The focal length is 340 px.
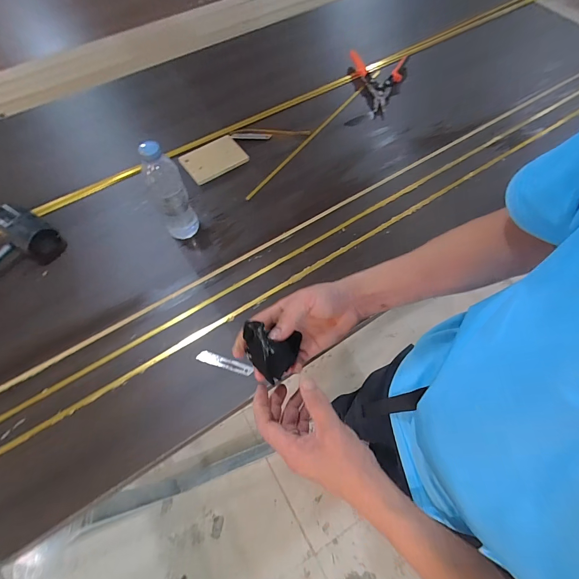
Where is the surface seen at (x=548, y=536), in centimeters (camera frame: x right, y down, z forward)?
(17.7, 16.9, 23.0)

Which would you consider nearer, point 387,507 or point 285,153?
point 387,507

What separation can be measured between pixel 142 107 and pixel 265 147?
384 millimetres

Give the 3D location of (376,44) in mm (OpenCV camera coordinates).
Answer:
(334, -940, 1289)

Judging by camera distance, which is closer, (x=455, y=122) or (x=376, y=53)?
(x=455, y=122)

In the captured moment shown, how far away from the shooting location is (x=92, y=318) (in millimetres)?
634

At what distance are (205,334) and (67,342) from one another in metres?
0.25

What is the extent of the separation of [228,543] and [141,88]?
1.48 metres

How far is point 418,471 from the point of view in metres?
0.51

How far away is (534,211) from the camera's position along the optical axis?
323 millimetres

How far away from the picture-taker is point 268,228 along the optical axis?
729 mm

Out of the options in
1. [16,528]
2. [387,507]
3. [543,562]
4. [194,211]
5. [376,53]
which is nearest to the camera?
[543,562]

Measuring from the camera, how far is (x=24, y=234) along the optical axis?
64.1 centimetres

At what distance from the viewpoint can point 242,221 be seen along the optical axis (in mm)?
737

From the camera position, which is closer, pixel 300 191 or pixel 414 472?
pixel 414 472

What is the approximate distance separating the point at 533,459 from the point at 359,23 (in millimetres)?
1393

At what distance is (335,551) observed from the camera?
1167 mm

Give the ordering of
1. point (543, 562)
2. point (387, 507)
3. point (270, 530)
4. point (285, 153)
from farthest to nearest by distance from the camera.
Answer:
point (270, 530) → point (285, 153) → point (387, 507) → point (543, 562)

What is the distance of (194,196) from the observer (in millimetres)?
756

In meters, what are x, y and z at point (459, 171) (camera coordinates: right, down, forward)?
(0.409, -0.284, 0.807)

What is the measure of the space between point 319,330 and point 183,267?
0.37 metres

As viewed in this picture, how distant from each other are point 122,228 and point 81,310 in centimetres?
19.3

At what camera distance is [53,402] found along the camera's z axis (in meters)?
0.57
